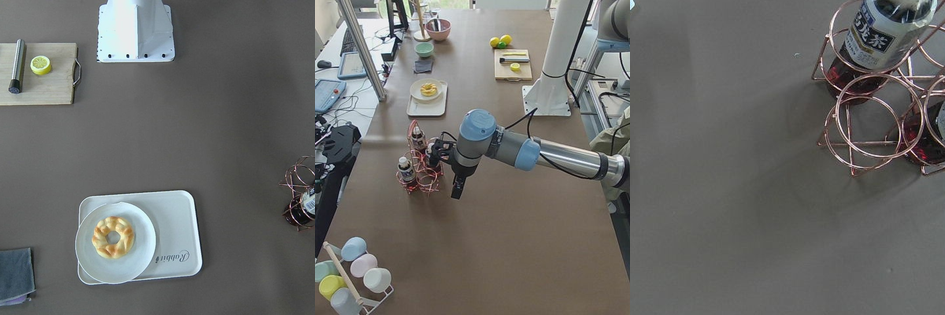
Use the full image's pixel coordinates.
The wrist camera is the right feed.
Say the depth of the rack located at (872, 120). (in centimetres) 48.4 centimetres from the camera.
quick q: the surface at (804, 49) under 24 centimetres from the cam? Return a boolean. False
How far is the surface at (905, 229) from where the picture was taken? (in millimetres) Around 457 millimetres.
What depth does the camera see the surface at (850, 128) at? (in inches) It's roughly 18.8 inches from the lens.
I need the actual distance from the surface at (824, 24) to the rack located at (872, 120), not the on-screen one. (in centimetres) Looks like 15.0 centimetres.
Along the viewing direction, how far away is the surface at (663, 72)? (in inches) I'd estimate 18.7 inches.
